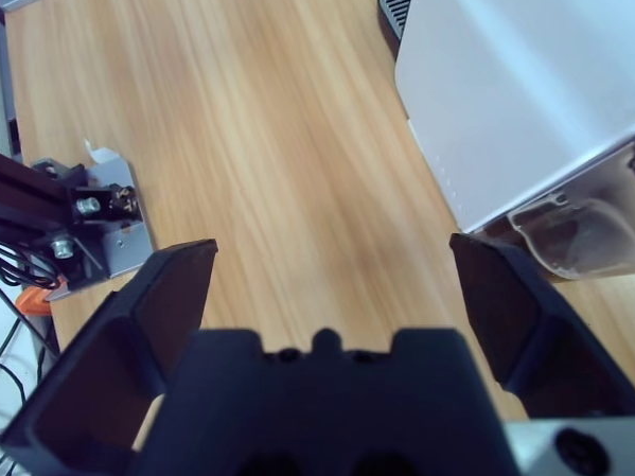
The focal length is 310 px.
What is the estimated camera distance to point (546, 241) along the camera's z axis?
0.200 m

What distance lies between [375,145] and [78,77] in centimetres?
32.4

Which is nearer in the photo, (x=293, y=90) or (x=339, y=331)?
(x=339, y=331)

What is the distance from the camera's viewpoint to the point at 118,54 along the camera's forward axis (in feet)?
1.150

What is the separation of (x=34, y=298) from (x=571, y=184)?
409 mm

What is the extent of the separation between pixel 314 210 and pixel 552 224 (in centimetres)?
18.5

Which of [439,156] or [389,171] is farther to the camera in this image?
[389,171]

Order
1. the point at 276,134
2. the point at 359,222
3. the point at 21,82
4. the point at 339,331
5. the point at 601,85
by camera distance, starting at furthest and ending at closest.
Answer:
1. the point at 21,82
2. the point at 276,134
3. the point at 359,222
4. the point at 339,331
5. the point at 601,85

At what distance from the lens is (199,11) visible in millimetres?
358

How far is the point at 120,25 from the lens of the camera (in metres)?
0.359

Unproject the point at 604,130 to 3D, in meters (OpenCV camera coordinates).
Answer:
(0.125, -0.047, 0.134)

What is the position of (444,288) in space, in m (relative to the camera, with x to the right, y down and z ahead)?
(0.114, 0.046, 0.277)

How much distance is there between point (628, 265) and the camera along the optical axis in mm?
158

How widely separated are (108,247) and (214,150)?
0.133 metres

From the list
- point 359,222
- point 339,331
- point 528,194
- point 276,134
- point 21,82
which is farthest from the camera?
point 21,82

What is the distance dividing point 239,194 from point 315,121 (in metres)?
0.105

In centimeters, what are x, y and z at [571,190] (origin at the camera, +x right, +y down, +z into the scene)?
(13.7, -2.6, 16.6)

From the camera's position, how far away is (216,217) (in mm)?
303

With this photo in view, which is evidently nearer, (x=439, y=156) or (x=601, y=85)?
(x=601, y=85)

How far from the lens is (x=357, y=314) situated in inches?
10.86

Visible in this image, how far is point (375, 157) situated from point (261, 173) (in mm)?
112

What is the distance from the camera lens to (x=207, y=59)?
34.3 centimetres

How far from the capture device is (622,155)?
0.131m
